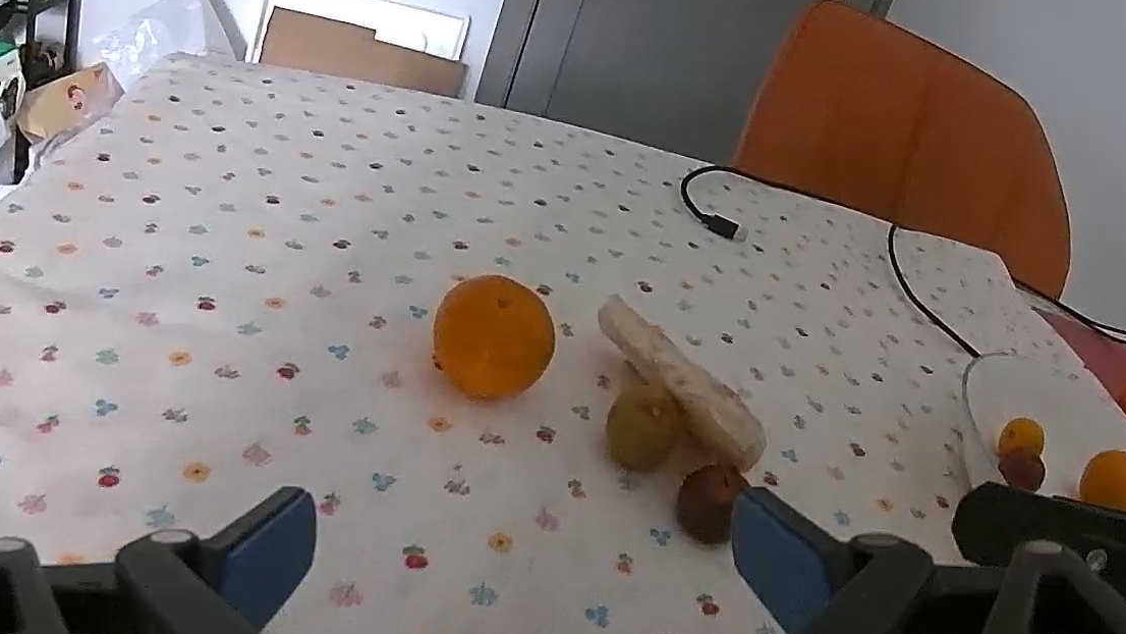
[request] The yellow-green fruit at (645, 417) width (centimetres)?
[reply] 2.5 centimetres
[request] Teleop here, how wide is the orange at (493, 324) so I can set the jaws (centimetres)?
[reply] 4.1 centimetres
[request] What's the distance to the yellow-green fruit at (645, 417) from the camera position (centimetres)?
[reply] 25.1 centimetres
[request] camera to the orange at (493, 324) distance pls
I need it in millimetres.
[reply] 252 millimetres
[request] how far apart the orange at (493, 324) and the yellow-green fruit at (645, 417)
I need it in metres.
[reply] 0.060 metres
